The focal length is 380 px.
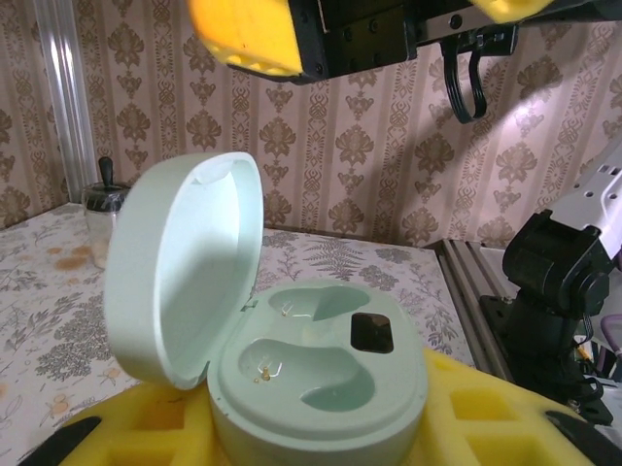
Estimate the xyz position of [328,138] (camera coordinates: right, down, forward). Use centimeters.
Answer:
(2.6, -17.0, 67.5)

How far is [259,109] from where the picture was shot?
674 mm

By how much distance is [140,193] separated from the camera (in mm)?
54

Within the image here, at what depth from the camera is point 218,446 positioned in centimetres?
6.1

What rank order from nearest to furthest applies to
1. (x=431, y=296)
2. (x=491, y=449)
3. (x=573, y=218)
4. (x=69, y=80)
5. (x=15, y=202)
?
(x=491, y=449)
(x=573, y=218)
(x=431, y=296)
(x=15, y=202)
(x=69, y=80)

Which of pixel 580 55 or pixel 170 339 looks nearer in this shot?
pixel 170 339

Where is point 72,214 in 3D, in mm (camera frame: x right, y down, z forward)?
(-444, -36, 689)

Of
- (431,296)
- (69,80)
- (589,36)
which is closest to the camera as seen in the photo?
(431,296)

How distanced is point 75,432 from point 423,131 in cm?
66.4

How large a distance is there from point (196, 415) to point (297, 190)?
0.67m

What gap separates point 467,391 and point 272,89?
0.66 m

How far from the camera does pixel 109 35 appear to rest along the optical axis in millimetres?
664

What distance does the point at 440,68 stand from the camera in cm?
60.6

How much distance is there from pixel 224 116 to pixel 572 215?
0.56m

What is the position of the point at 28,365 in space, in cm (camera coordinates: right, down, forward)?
(-26.8, 12.4, 35.1)

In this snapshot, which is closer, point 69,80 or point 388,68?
point 388,68

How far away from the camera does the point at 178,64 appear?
66.5cm

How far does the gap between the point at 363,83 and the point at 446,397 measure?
0.64 meters

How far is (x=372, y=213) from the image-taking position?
0.72m

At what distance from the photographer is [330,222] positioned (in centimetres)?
73.9

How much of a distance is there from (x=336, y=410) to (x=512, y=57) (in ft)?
2.23

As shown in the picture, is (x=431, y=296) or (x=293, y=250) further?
(x=293, y=250)

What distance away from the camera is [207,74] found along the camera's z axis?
66.4 cm
